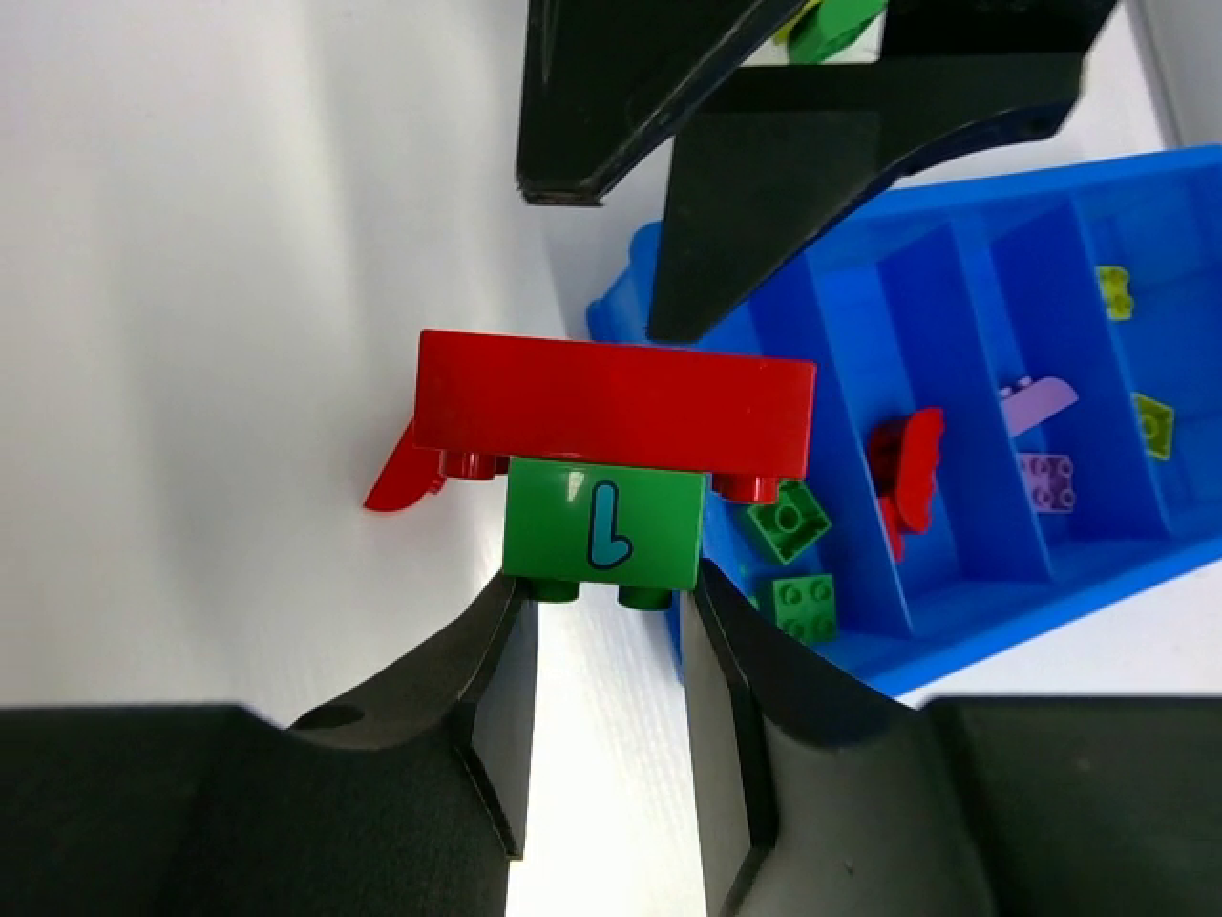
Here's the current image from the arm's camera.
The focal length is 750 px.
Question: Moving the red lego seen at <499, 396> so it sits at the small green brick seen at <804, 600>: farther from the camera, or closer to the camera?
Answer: Farther

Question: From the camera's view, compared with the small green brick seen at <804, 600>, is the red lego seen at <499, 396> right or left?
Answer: Left

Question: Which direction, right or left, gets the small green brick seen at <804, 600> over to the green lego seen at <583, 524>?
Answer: Left

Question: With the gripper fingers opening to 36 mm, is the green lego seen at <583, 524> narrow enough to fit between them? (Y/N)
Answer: Y

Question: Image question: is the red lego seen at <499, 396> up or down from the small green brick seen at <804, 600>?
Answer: Up

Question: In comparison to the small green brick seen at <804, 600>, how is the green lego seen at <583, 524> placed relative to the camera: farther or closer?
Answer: Closer

